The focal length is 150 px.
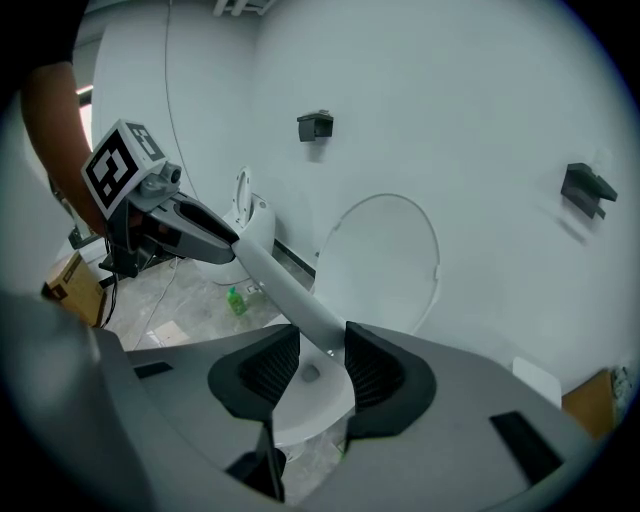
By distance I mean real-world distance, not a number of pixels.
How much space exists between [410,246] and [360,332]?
294 mm

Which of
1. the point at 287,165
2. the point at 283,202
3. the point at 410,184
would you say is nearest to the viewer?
the point at 410,184

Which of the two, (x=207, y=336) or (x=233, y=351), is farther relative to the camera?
(x=207, y=336)

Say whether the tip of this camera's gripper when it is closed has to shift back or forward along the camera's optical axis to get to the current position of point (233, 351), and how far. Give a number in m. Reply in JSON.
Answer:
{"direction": "back", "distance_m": 0.042}

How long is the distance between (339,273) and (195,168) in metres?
1.65

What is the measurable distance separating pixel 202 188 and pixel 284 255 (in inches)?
43.04

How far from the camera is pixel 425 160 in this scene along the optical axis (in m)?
0.43

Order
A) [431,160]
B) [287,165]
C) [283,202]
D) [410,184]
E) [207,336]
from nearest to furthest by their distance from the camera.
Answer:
[431,160]
[410,184]
[207,336]
[287,165]
[283,202]

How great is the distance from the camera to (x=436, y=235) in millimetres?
276

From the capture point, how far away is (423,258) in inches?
11.90

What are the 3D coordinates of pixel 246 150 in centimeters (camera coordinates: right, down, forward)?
(-79.8, -108.5, 135.8)

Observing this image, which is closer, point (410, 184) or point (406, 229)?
point (406, 229)

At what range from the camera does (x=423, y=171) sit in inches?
17.83

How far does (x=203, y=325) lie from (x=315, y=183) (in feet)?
3.78

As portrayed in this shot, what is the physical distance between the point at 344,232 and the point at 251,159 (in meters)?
1.53

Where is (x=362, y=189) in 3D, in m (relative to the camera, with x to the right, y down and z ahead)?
(0.193, -0.291, 0.669)

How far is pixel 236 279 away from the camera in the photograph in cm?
106.9

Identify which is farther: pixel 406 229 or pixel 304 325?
pixel 406 229

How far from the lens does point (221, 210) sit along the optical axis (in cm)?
146.3

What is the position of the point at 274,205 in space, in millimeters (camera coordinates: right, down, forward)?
(-425, -422, 1324)

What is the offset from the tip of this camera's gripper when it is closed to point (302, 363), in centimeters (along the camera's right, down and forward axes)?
(-7.2, 42.5, 45.6)

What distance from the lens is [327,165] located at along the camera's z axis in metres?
0.76

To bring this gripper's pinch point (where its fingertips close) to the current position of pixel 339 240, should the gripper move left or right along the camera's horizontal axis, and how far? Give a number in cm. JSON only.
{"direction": "right", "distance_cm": 6.2}

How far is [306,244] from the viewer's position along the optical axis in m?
1.16

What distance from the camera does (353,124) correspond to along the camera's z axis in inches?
22.11

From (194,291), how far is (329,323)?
54.00 inches

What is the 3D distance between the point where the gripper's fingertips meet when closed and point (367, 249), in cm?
32.4
